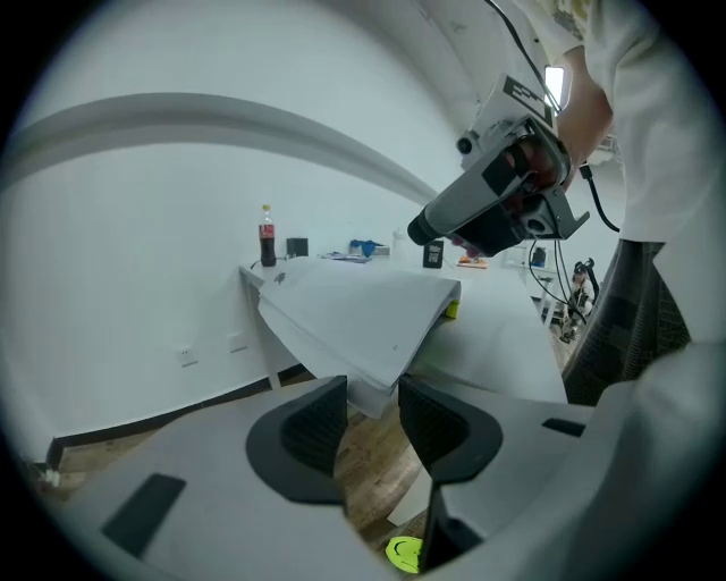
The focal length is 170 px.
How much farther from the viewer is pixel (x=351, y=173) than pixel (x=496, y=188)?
Approx. 97.7cm.
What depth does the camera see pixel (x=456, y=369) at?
Approx. 11.4cm.
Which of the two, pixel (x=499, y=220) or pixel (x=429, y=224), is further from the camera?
Pixel (x=499, y=220).
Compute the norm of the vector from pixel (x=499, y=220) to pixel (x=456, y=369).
Approx. 14.3cm.
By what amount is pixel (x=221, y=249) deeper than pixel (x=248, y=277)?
Approx. 9.1cm.
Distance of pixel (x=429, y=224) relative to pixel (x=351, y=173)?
Approx. 124.4cm.
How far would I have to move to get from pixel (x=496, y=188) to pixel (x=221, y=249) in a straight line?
Approx. 93.7cm.
